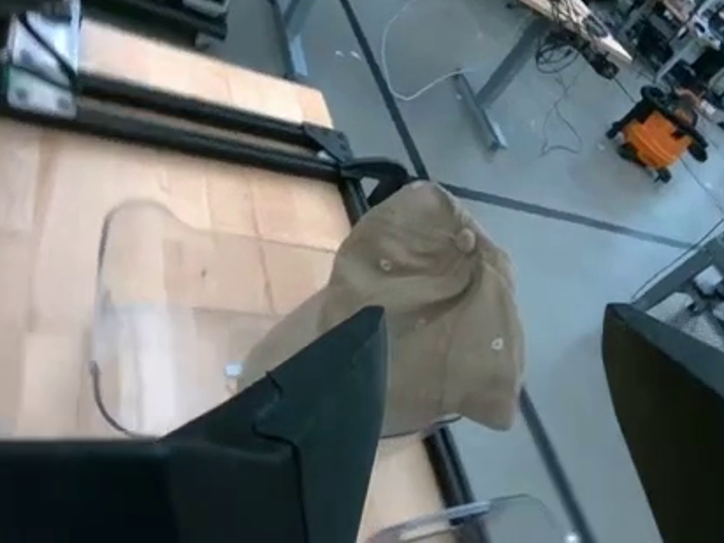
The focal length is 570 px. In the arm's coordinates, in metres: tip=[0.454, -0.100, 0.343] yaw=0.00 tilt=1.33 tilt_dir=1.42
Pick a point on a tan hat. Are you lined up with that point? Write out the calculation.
Tan hat: pixel (420, 264)
Where the gripper would land, going straight down: below the image
Gap right in the image ≈ 0.073 m
Gap up in the image ≈ 0.222 m
Image right, in the arm's axes = (cos(yaw), sin(yaw)) = (cos(0.00), sin(0.00)) = (1.000, 0.000)
Image up, in the arm's axes = (-sin(yaw), cos(yaw)) = (0.000, 1.000)
Move = gap right × image right + gap up × image up = 0.073 × (1.000, 0.000) + 0.222 × (0.000, 1.000) = (0.073, 0.222) m
New position = tip + move = (0.454, -0.100) + (0.073, 0.222) = (0.527, 0.122) m
Length of the move = √(0.073² + 0.222²) = 0.234 m
Lined up (within 0.02 m)? 0.234 ≥ 0.02, so no
